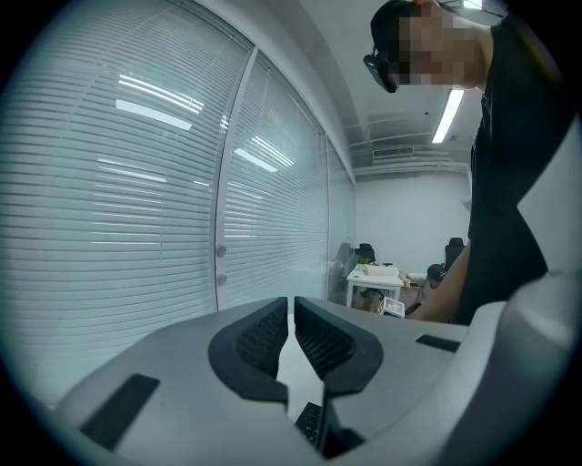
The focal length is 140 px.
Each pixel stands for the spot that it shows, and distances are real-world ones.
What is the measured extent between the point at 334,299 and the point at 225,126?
2080 mm

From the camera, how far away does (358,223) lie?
3486mm

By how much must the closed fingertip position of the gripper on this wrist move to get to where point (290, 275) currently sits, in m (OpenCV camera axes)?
(-0.015, 0.223, 0.732)

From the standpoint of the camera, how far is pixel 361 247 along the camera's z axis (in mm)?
3135

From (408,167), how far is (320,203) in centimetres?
320.9

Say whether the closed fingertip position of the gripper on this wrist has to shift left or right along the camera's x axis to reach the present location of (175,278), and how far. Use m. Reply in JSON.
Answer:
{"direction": "left", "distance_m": 0.357}

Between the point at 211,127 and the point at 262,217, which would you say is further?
the point at 262,217

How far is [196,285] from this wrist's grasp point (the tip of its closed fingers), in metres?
0.439

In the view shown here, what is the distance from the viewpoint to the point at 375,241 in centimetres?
326.6

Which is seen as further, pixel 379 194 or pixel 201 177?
pixel 379 194

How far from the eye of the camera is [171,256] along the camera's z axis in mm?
324

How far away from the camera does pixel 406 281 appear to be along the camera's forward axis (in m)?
1.230

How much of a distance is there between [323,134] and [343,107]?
4.908 ft

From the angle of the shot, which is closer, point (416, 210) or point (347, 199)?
point (347, 199)

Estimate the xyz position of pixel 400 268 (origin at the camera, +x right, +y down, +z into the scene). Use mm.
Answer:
(2802, 941, 2931)

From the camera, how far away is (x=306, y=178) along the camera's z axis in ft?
3.386

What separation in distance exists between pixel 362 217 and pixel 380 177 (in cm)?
124.5

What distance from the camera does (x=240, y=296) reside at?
1.703 feet

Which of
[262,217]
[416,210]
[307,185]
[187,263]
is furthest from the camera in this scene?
[416,210]

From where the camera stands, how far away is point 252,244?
0.590 m

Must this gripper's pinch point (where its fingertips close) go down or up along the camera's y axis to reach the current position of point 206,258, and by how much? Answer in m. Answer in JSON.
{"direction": "down", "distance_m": 0.037}

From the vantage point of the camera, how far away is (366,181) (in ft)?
11.283

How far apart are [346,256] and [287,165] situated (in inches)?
76.40

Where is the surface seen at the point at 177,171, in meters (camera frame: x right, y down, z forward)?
(-0.349, -0.184, 0.330)

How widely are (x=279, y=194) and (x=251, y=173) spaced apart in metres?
0.214

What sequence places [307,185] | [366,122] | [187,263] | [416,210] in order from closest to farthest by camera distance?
1. [187,263]
2. [307,185]
3. [366,122]
4. [416,210]

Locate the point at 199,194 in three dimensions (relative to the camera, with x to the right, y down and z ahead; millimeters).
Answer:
(-305, -124, 397)
